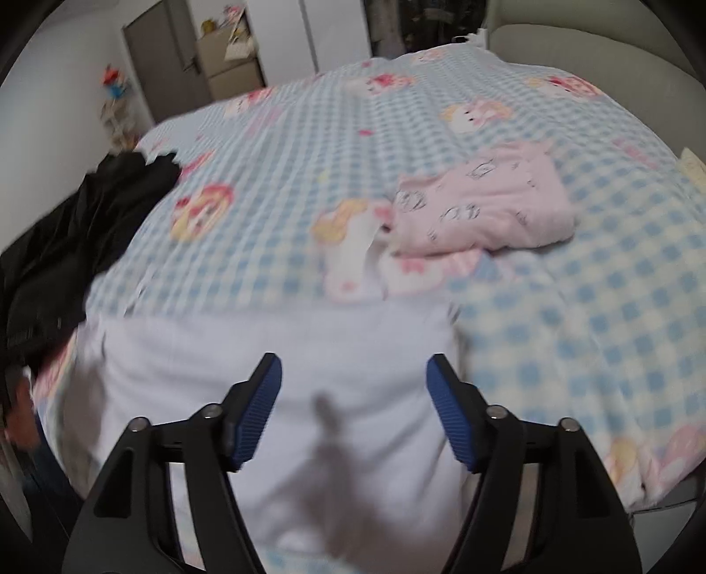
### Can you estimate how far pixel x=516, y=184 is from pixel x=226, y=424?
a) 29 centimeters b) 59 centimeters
a)

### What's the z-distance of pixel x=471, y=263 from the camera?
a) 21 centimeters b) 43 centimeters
a)

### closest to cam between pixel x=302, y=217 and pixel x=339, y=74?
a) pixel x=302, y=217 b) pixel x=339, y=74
a)

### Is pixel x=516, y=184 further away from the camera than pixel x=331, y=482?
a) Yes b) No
a)

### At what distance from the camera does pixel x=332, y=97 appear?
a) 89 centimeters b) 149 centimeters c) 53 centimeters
c)

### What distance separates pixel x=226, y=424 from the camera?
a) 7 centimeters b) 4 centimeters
a)

